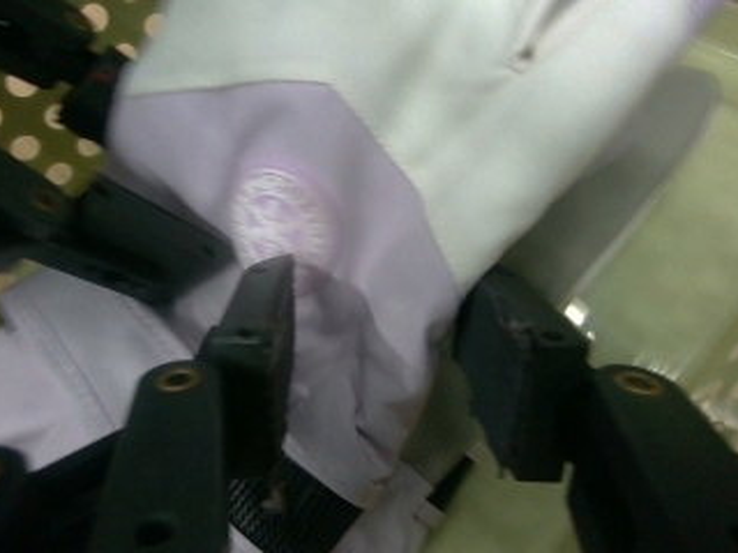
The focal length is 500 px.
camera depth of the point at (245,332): 0.072 meters
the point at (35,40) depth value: 0.110 meters
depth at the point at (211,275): 0.102 meters
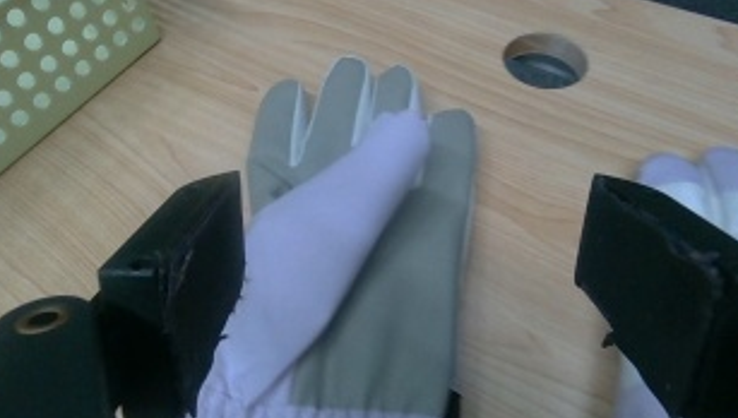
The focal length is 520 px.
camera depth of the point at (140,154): 0.290 meters
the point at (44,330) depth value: 0.062 meters
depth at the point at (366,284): 0.221 meters
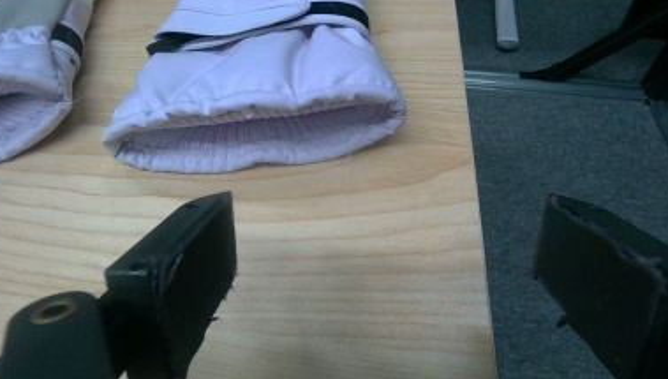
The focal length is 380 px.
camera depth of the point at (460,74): 0.196 meters
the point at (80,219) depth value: 0.151 meters
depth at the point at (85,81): 0.211 meters
